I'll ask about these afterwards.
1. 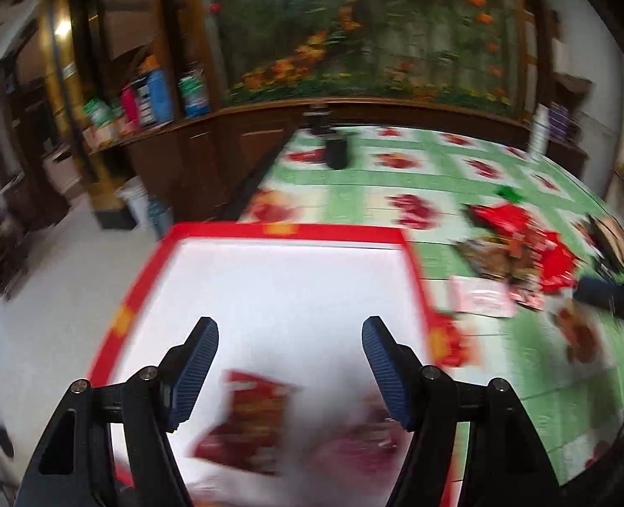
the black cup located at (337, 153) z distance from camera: 17.0 inches
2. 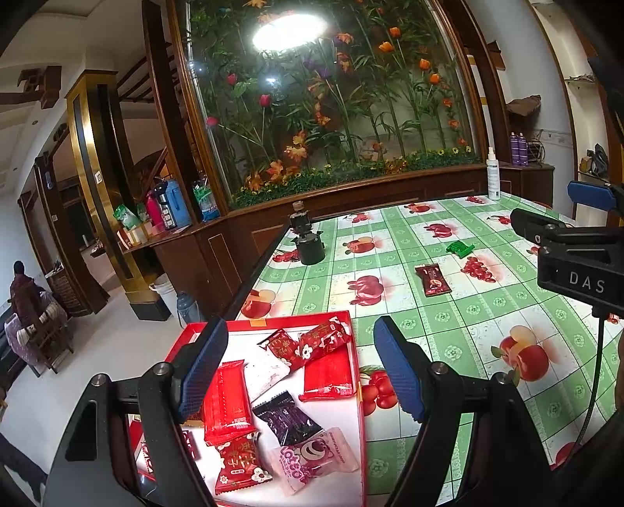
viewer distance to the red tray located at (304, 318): 13.2 inches
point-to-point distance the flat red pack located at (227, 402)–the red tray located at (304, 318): 6.3 inches
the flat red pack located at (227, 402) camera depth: 8.7 inches
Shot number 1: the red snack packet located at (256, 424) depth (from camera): 5.8 inches
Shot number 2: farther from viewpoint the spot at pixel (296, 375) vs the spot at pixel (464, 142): the spot at pixel (464, 142)
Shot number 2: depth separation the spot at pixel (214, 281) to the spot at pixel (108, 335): 12.8 inches
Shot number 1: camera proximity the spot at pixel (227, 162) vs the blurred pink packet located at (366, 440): the blurred pink packet located at (366, 440)
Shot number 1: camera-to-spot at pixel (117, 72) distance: 47.1 inches
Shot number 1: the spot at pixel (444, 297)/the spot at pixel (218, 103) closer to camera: the spot at pixel (444, 297)
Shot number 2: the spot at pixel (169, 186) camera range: 59.1 inches
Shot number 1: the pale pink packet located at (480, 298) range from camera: 8.7 inches
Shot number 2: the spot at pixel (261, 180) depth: 57.8 inches
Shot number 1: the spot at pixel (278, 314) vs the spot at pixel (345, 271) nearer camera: the spot at pixel (278, 314)
